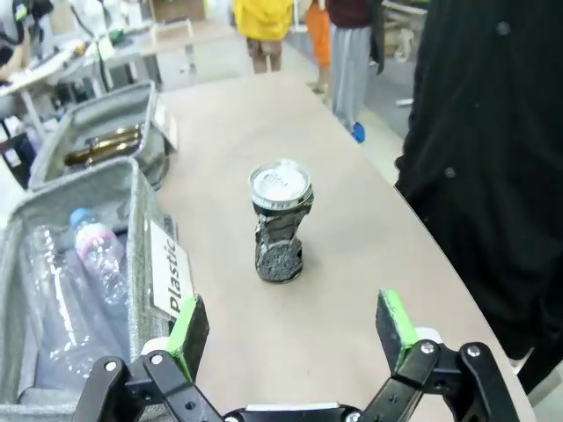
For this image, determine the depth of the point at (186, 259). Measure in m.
Approx. 0.361 m.

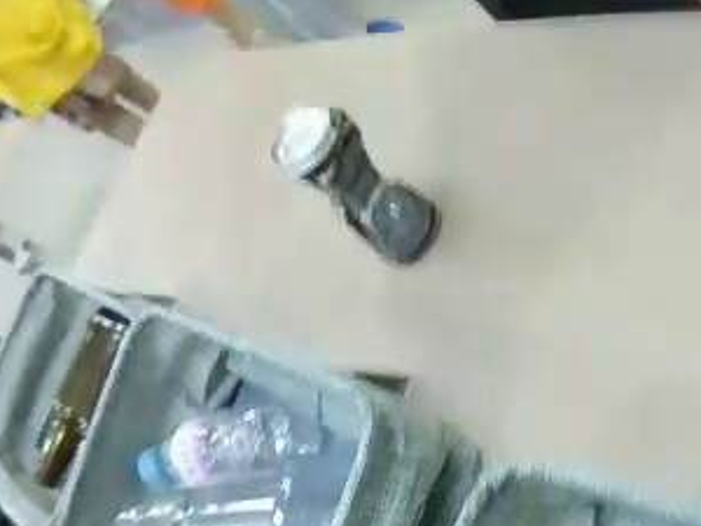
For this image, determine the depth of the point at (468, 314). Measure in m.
Approx. 0.562 m.

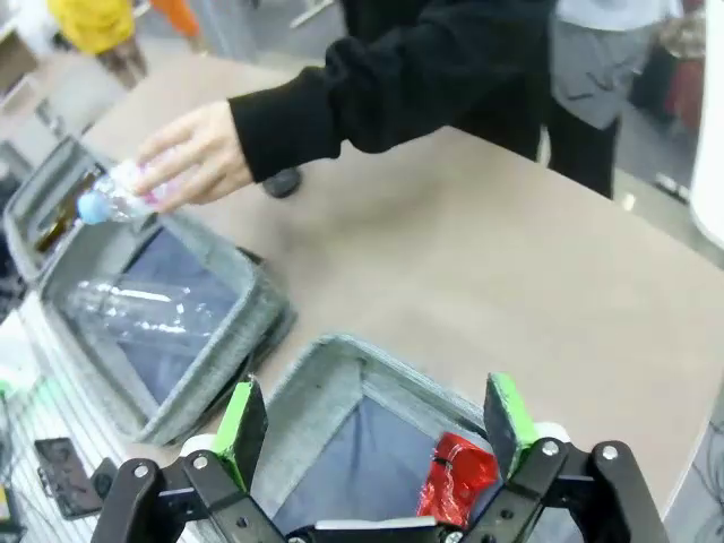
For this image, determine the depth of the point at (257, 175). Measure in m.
Approx. 0.353 m.

